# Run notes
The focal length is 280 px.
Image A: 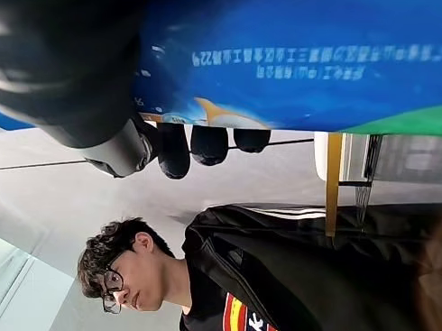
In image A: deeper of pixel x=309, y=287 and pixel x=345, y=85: pixel x=309, y=287
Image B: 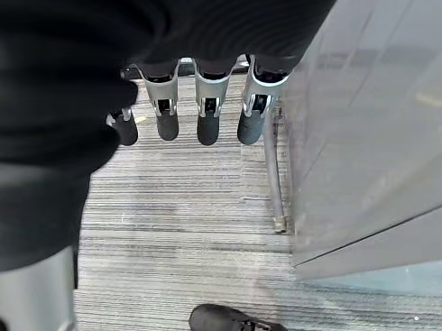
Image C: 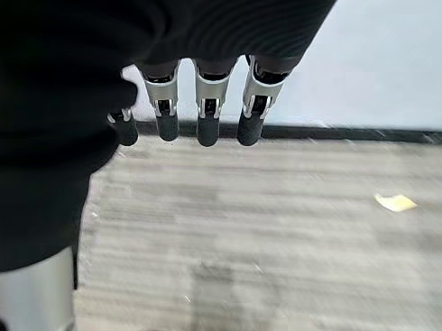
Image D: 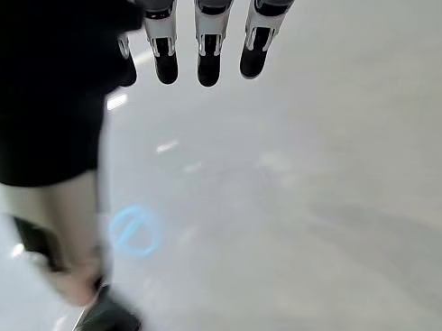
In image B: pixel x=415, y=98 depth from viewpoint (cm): 19
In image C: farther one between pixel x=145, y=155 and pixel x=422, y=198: pixel x=145, y=155
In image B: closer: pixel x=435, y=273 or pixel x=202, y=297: pixel x=435, y=273
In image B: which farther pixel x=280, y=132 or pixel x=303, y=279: pixel x=280, y=132
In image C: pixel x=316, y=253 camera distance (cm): 55
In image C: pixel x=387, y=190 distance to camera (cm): 58
